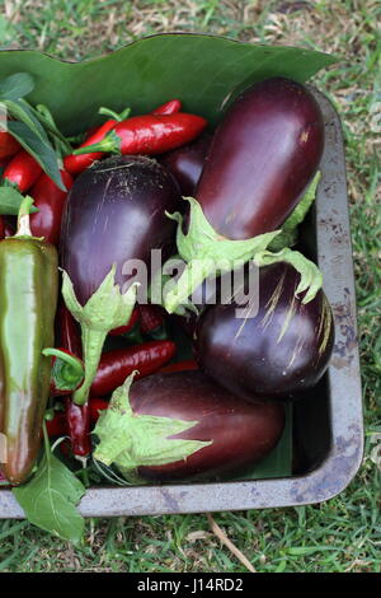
What's the real length of the red chili pepper at (70, 407), longest dimension, in cm?
Answer: around 11.4 centimetres
What's the real length of the eggplant green calyx at (98, 321), longest dimension, in cm?
Answer: around 10.1 centimetres
What's the real length of the small dark eggplant at (186, 429), longest dimension, in cm?
Answer: around 13.5 centimetres
What's the real length of the purple eggplant at (109, 244), longest dimension, in cm?
Answer: around 17.9 centimetres
What's the real length of the dark red chili pepper at (150, 134), longest dimension, in cm?
Answer: around 10.5 centimetres
Determine whether the glossy purple eggplant at (260, 158) is narrower than 4 centimetres. (Y/N)
Answer: N
How wide does the hand have to open to take the purple eggplant at (109, 244), in cm?
Answer: around 7.4 centimetres
